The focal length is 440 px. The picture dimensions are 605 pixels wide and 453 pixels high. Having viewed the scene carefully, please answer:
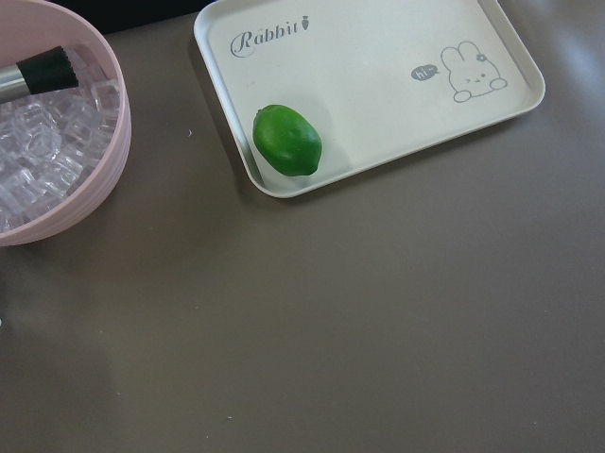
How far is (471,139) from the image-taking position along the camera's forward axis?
0.421 m

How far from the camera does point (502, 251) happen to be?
0.391m

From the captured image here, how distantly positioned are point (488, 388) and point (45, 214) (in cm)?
35.7

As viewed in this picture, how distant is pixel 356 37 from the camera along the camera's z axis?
44.4 cm

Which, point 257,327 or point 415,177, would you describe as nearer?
point 257,327

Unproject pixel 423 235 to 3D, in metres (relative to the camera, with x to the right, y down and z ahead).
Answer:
(0.108, 0.006, 0.393)

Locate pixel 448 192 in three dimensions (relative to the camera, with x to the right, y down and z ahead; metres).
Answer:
(0.134, -0.033, 0.405)

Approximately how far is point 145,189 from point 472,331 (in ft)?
1.021

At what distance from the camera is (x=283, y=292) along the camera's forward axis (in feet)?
1.230

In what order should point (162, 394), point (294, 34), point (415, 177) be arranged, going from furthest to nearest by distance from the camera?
point (294, 34) > point (415, 177) > point (162, 394)

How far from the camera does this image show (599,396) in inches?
14.20

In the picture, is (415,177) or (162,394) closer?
(162,394)

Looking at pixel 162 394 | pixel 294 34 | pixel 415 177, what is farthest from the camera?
pixel 294 34

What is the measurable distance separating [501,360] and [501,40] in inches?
12.50

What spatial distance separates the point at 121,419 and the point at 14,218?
0.566 ft

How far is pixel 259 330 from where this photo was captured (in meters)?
0.366

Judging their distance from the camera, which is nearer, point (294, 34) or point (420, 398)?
point (420, 398)

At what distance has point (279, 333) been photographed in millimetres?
366

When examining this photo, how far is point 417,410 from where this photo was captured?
1.159 ft

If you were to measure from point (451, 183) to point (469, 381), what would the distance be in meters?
0.174

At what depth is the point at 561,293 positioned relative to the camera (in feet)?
1.257

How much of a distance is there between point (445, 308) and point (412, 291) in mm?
31

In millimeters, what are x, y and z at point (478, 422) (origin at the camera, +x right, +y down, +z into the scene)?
(141, 156, 352)
